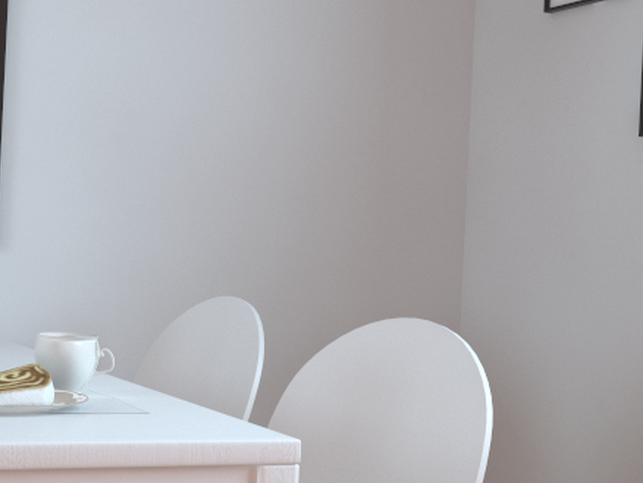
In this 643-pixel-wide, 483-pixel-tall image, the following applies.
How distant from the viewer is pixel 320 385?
6.17ft

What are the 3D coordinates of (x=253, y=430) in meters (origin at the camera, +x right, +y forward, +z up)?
(-0.07, 1.30, -0.19)

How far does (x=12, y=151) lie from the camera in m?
2.42

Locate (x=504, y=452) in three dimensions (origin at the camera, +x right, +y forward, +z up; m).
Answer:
(0.37, 2.74, -0.44)

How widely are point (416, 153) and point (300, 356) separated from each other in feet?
1.67

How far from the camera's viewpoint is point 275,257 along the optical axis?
2.69 m

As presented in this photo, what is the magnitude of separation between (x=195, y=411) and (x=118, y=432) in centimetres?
20

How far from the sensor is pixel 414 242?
284 cm

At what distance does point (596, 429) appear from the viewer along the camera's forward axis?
249 cm

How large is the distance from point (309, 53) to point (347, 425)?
1105mm

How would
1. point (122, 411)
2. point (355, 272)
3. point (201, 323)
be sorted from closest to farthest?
point (122, 411) → point (201, 323) → point (355, 272)

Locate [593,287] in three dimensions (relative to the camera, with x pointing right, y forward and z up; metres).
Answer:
(0.51, 2.51, -0.09)

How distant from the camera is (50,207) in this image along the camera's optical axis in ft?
8.07

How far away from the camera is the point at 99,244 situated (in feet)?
8.23

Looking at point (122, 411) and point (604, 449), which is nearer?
point (122, 411)

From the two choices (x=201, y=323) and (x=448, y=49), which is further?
(x=448, y=49)

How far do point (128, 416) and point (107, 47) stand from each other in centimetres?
130

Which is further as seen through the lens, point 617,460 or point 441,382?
point 617,460

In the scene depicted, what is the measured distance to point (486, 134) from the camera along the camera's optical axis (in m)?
2.84

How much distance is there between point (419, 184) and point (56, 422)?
1665mm

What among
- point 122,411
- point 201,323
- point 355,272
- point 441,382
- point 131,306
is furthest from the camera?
point 355,272

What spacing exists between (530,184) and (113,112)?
0.86 metres

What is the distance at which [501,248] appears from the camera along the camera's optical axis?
9.11ft
